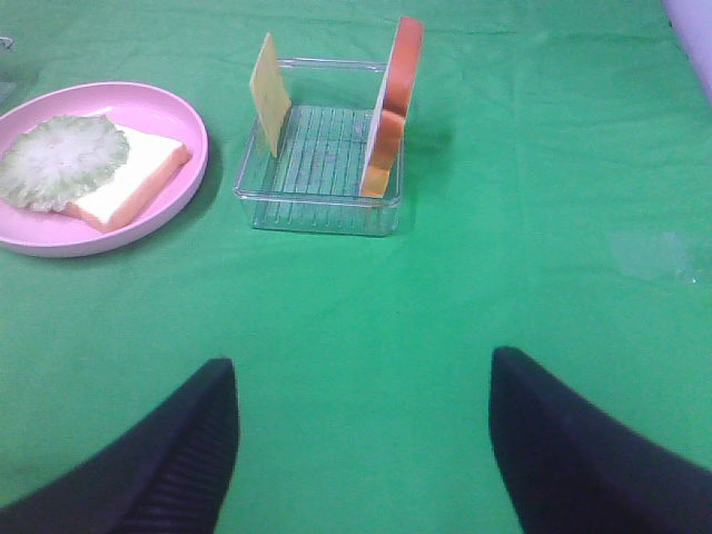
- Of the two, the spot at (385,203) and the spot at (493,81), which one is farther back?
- the spot at (493,81)
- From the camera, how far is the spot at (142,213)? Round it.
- roughly 47 centimetres
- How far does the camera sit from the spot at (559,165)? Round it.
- roughly 52 centimetres
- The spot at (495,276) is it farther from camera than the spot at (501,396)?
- yes
